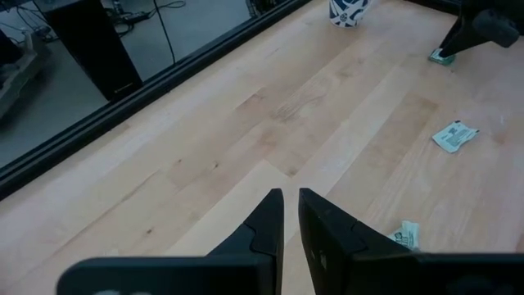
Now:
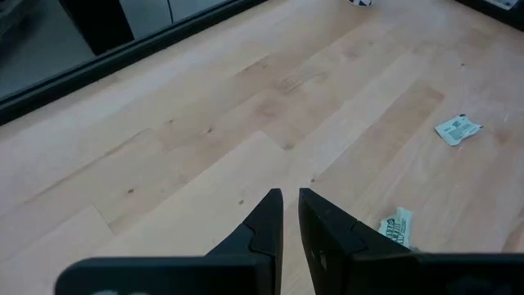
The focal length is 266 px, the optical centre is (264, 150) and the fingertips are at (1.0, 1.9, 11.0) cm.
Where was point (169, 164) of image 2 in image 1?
[181, 202]
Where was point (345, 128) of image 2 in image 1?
[344, 148]
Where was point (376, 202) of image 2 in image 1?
[381, 218]
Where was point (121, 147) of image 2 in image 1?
[136, 191]
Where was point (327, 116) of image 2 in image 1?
[325, 139]
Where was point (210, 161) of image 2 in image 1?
[219, 195]
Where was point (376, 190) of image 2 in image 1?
[380, 206]
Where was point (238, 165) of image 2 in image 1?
[246, 195]
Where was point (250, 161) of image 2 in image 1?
[257, 190]
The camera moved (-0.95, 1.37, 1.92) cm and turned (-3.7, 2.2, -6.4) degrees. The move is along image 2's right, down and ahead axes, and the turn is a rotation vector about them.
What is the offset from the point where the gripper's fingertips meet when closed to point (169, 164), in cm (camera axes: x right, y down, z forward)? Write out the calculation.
Match in image 1: (181, 202)
Lens distortion: small
With the camera's turn undone = (181, 202) rotated by (3.7, -2.2, 6.4) degrees = (166, 175)
Parallax in y = 175 − 164 = 11 px
Pixels from centre = 175 − 150 = 25 px
Depth = (focal length × move down − pixels from centre × move ahead) / parallax = (266 × 1.37 − 25 × 1.92) / 11 = (364.42 − 48) / 11 = 316.42 / 11 = 28.8 cm
Right of the camera = (x − centre x) × depth / focal length = (169 − 264) × 28.8 / 266 = -10.3 cm
Down from the camera = (y − centre y) × depth / focal length = (164 − 150) × 28.8 / 266 = 1.5 cm
From the fingertips = (right, down, depth) − fingertips = (-10.3, 1.5, 28.8) − (1.0, 1.9, 11.0) = (-11.3, -0.4, 17.8) cm
Between the fingers? no
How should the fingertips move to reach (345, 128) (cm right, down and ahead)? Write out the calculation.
Match in image 1: (344, 148)
Lens distortion: small
With the camera's turn undone = (344, 148) rotated by (3.7, -2.2, 6.4) degrees = (334, 139)
Parallax in x = 334 − 345 = -11 px
Pixels from centre = 334 − 264 = 70 px
Depth = (focal length × move right − pixels from centre × move ahead) / parallax = (266 × (-0.95) − 70 × 1.92) / (-11) = (-252.7 − 134.4) / (-11) = -387.1 / (-11) = 35.2 cm
Right of the camera = (x − centre x) × depth / focal length = (345 − 264) × 35.2 / 266 = 10.7 cm
Down from the camera = (y − centre y) × depth / focal length = (128 − 150) × 35.2 / 266 = -2.9 cm
From the fingertips = (right, down, depth) − fingertips = (10.7, -2.9, 35.2) − (1.0, 1.9, 11.0) = (9.7, -4.8, 24.2) cm
Between the fingers? no
